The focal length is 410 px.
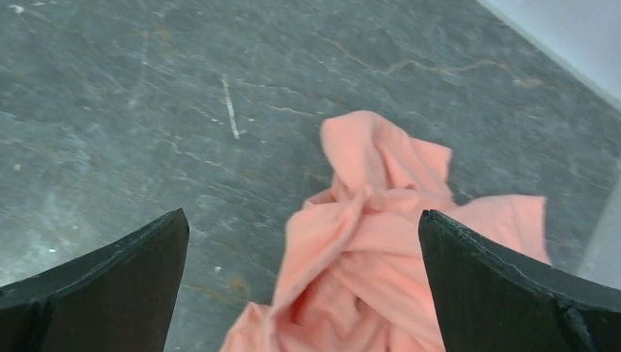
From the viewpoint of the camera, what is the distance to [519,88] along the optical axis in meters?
0.47

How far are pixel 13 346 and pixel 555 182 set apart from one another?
49.5 cm

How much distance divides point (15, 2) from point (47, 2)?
0.089ft

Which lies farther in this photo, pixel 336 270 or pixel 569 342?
pixel 336 270

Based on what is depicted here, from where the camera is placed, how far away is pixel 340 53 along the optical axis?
44.0 centimetres

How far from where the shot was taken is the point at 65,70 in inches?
14.78

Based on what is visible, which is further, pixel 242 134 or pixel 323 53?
pixel 323 53

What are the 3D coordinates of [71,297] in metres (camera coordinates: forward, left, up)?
(0.076, 0.045, -0.023)

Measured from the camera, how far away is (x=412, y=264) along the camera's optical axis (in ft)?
1.00

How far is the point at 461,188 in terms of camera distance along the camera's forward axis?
1.378ft

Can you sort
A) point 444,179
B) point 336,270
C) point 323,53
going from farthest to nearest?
point 323,53, point 444,179, point 336,270

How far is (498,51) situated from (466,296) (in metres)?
0.46

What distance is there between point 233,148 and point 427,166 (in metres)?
0.18

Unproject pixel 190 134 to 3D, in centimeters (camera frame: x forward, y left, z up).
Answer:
(38.1, 11.1, 3.9)

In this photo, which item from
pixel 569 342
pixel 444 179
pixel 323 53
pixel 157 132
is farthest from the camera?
pixel 323 53

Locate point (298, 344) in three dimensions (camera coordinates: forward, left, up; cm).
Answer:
(28.9, 0.9, -11.8)

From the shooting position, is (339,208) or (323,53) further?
(323,53)

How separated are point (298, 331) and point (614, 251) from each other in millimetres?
348

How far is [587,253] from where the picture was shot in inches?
16.85

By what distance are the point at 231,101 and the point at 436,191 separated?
0.695 ft

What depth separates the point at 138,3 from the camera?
411 millimetres

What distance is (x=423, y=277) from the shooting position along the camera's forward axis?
306mm

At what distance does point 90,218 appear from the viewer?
1.124 feet
